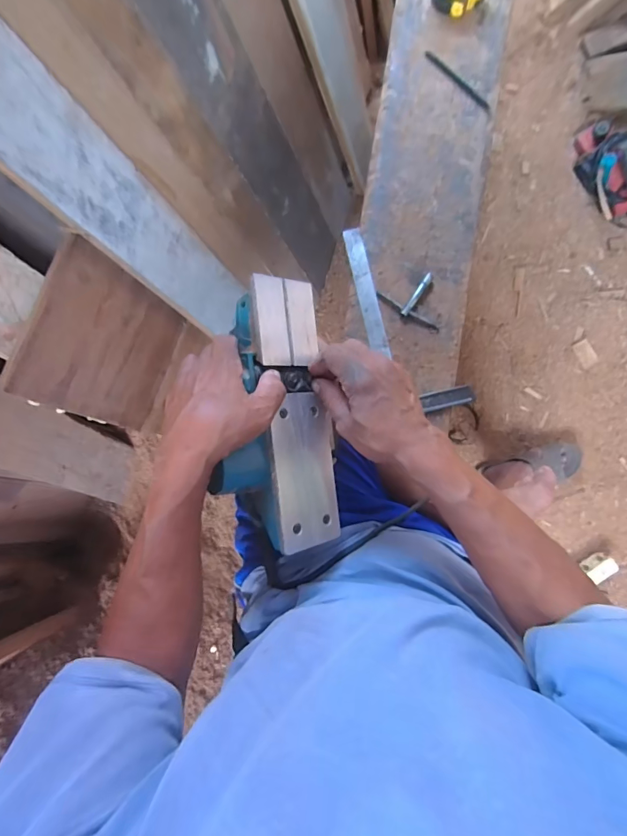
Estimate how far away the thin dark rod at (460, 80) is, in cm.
66.6
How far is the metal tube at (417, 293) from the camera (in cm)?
64.7
